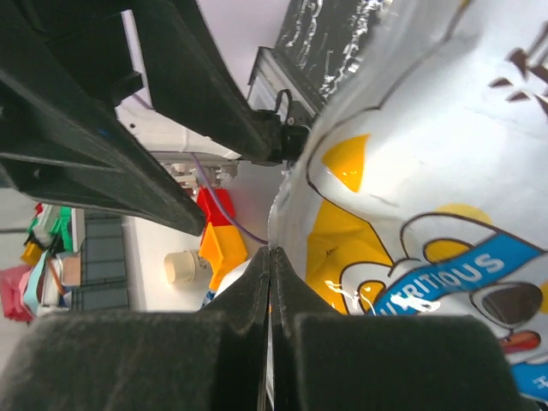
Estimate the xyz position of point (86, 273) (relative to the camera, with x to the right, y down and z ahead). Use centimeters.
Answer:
(-134.9, 46.5, 239.5)

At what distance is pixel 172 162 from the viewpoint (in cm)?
87.0

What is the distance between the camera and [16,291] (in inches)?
93.86

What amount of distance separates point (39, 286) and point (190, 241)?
42.25 inches

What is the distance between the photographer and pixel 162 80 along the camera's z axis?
0.518 ft

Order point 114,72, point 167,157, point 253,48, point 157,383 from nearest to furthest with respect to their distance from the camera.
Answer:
1. point 157,383
2. point 114,72
3. point 253,48
4. point 167,157

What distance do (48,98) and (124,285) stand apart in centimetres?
261.1

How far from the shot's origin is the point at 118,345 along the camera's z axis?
0.102 ft

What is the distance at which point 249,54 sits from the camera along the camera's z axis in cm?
76.7

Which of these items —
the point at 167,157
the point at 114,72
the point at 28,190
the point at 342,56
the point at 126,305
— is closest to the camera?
the point at 28,190

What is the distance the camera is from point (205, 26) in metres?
0.143

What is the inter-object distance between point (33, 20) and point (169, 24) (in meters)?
0.047

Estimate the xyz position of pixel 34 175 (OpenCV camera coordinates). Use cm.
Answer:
(-9.8, -1.4, 13.6)

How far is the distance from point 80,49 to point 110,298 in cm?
255.8

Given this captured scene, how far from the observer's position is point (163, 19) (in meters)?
0.135

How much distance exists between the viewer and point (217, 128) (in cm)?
16.0

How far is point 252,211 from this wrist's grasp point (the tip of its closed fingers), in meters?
0.701

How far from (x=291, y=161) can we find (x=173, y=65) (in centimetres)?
51.2

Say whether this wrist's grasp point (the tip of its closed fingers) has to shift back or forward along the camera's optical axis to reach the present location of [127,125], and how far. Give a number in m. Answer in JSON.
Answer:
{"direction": "forward", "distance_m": 0.292}

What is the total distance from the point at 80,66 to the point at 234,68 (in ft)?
2.274

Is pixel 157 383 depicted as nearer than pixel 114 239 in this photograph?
Yes

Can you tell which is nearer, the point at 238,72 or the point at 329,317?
the point at 329,317

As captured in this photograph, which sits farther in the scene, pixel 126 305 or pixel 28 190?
pixel 126 305

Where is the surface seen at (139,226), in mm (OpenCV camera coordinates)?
(-1091, 141, 2701)

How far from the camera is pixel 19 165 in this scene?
12.9cm

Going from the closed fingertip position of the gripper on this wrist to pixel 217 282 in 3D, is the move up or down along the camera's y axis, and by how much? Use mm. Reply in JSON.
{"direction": "down", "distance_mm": 184}

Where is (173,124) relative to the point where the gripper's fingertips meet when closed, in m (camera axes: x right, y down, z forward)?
(-0.137, -0.136, 0.311)
